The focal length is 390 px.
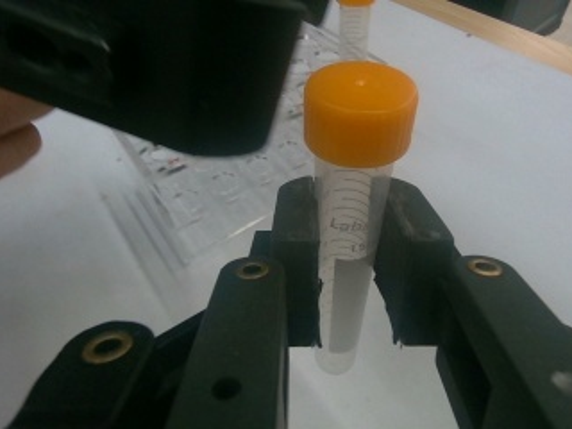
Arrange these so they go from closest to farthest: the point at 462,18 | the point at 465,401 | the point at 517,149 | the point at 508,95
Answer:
the point at 465,401 < the point at 517,149 < the point at 508,95 < the point at 462,18

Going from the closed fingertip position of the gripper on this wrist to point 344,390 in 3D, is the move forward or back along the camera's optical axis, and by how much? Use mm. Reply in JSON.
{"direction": "forward", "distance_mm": 69}

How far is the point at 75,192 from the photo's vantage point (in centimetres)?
27.9

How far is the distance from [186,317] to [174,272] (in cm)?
3.1

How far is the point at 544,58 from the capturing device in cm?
39.8

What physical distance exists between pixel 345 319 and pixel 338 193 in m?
0.046

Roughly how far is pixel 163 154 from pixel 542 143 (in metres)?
0.271

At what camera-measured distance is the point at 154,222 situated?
25.5 cm

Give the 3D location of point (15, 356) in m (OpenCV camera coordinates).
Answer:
(-0.135, 0.071, 0.205)

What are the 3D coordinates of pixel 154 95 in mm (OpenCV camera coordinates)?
(-15, -14, 47)

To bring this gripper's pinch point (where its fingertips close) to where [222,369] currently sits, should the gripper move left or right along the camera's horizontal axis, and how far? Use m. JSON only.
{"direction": "left", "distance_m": 0.026}

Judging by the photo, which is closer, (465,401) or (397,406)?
(465,401)

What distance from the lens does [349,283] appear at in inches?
3.69

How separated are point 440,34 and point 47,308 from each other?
0.422 meters

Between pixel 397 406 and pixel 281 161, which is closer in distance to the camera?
pixel 397 406

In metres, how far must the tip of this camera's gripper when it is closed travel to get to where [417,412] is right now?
0.111

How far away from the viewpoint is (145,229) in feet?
0.828

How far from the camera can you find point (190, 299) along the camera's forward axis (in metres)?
0.218

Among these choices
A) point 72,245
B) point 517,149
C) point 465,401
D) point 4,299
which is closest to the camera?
point 465,401

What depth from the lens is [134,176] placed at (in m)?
0.286

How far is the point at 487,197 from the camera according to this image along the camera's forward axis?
25.1cm

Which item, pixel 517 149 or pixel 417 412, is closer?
pixel 417 412

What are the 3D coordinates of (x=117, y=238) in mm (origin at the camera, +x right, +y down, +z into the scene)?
(-104, 15, 249)

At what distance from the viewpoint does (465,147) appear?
0.284 metres

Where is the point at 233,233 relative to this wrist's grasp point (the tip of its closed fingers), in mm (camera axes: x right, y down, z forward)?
(-50, 5, 133)

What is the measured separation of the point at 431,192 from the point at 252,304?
223mm

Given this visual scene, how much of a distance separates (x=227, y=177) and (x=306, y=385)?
11.7cm
